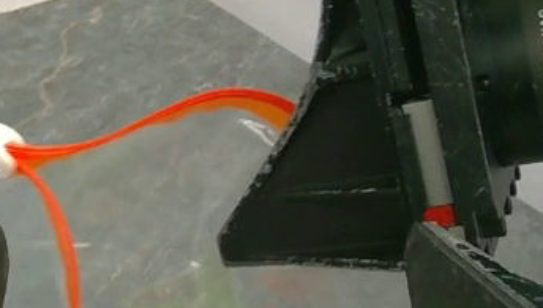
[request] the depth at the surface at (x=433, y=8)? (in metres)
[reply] 0.173
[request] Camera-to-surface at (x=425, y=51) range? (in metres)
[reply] 0.176
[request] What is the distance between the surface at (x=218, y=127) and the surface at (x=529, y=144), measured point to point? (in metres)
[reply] 0.473
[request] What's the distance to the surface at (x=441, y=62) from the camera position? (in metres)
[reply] 0.175
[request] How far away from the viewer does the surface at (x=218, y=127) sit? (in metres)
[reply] 0.643
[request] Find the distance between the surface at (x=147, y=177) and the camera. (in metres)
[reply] 0.574
